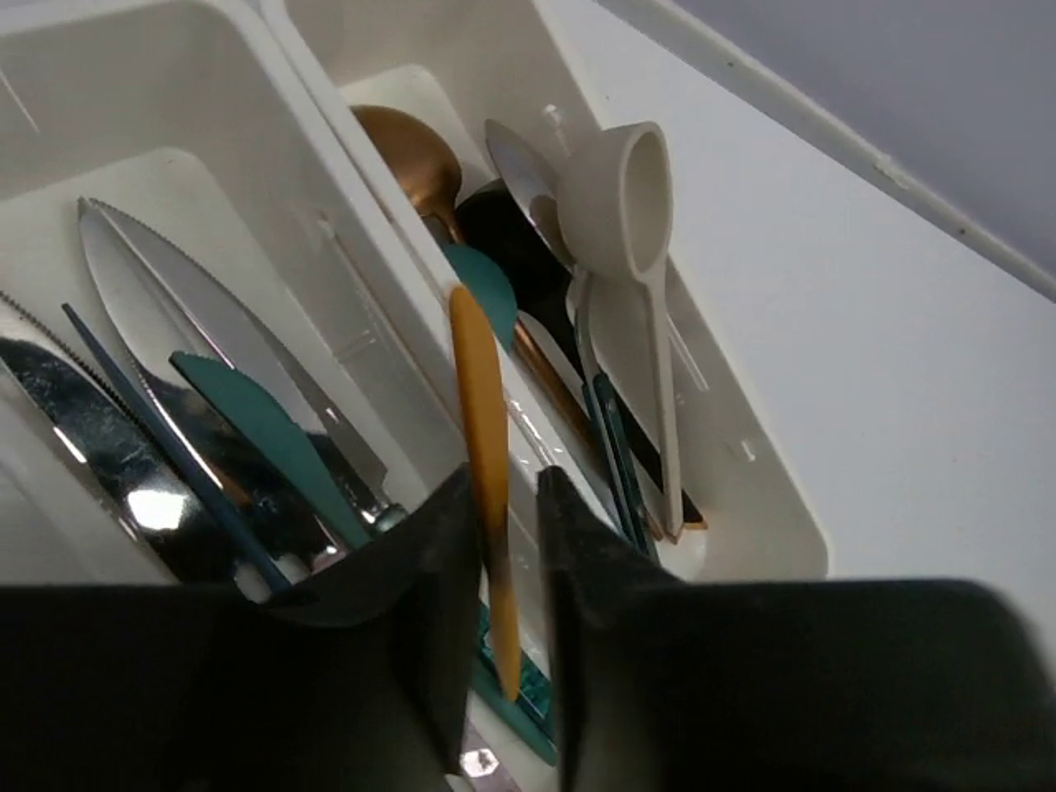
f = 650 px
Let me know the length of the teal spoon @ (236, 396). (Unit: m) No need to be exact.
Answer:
0.07
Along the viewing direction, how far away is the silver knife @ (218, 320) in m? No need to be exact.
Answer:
0.19
